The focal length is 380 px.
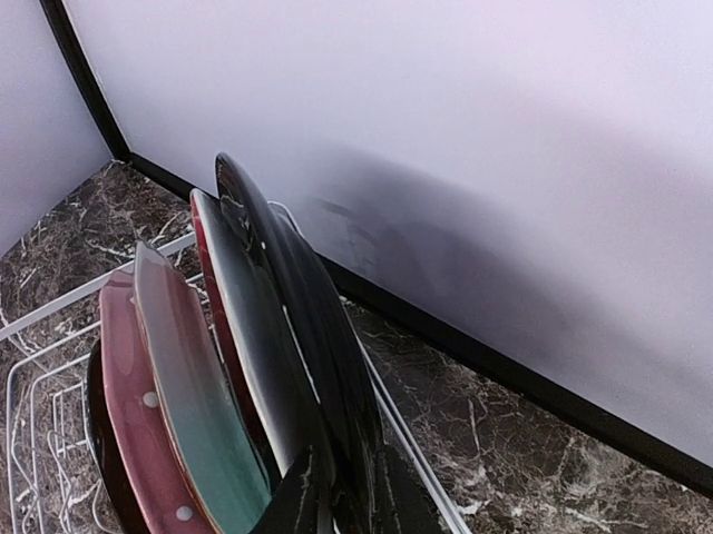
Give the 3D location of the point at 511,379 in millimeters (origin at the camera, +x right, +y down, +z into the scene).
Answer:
(141, 95, 294)

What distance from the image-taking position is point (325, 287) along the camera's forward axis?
11.0 cm

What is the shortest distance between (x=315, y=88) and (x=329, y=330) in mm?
205

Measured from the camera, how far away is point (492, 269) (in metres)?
0.26

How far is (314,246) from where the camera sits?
39.9 cm

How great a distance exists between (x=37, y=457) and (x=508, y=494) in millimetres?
444

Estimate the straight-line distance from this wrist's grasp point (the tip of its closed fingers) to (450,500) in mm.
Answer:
203

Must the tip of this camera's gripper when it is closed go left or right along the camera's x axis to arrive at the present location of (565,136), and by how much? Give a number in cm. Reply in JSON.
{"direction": "right", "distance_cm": 10.8}

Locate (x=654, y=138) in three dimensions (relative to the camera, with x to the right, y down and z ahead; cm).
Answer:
(13.9, -5.9, 12.7)

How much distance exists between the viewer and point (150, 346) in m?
0.12

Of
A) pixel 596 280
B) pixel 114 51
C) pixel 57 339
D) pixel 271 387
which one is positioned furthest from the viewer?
pixel 114 51

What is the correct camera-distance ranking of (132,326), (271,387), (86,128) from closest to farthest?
1. (271,387)
2. (132,326)
3. (86,128)

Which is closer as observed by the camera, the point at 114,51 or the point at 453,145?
the point at 453,145

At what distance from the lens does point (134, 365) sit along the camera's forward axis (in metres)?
0.12

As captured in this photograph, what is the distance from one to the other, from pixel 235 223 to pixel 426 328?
0.802 feet

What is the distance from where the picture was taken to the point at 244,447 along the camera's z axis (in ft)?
0.45

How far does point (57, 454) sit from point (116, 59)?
0.50 meters

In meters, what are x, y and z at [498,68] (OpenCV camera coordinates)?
(0.074, -0.097, 0.159)

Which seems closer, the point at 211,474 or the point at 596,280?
the point at 211,474

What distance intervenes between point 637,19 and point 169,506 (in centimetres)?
25.9

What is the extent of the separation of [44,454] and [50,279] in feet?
0.83

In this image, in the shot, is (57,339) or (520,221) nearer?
(520,221)

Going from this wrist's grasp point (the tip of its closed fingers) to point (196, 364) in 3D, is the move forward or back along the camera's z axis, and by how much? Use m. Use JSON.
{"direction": "forward", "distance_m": 0.040}

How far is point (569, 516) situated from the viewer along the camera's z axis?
0.699 feet

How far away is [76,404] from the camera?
0.31 m

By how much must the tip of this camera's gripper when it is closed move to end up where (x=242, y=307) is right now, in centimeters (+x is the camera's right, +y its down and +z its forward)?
(-2.9, -4.1, 1.0)

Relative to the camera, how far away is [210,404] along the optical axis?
0.424 ft
